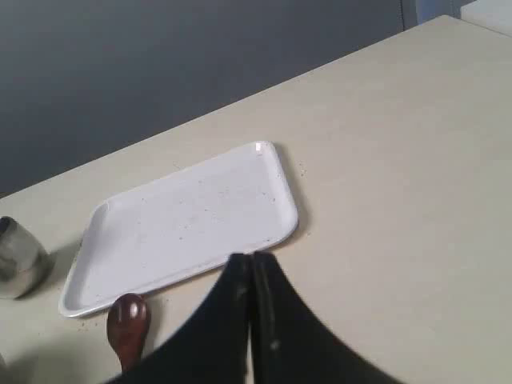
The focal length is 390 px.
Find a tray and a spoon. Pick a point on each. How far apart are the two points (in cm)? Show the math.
Tray: pixel (170, 230), depth ~ 47.6 cm
Spoon: pixel (129, 319), depth ~ 36.4 cm
Offset across the image ~ 6.7 cm
Depth offset = 47.6 - 36.4 = 11.2 cm
Total distance = sqrt(offset across the image**2 + depth offset**2) = sqrt(6.7**2 + 11.2**2) = 13.1 cm
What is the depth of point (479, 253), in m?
0.304
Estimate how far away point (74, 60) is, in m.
0.755
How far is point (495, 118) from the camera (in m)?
0.421
